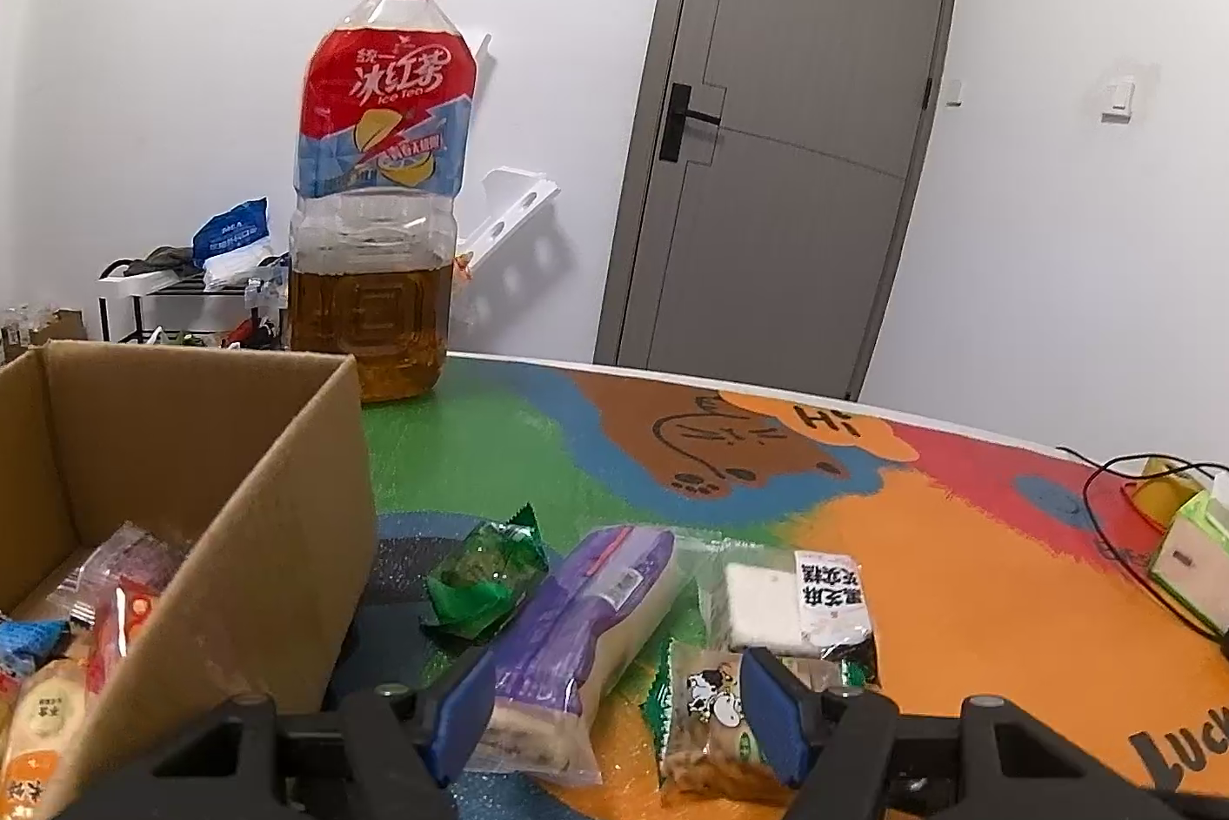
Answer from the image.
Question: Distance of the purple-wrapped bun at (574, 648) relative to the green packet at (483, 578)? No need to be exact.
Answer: distance from the green packet at (483, 578) to the purple-wrapped bun at (574, 648) is roughly 5 cm

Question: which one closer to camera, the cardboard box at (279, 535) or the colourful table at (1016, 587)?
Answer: Checking the cardboard box at (279, 535) against the colourful table at (1016, 587), the one with less depth is the cardboard box.

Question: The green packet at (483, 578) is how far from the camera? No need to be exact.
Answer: Along the camera's viewing axis, the green packet at (483, 578) is 22 cm out.

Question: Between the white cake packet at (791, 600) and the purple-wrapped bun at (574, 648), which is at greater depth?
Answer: Of the white cake packet at (791, 600) and the purple-wrapped bun at (574, 648), the one with the larger depth is the white cake packet.

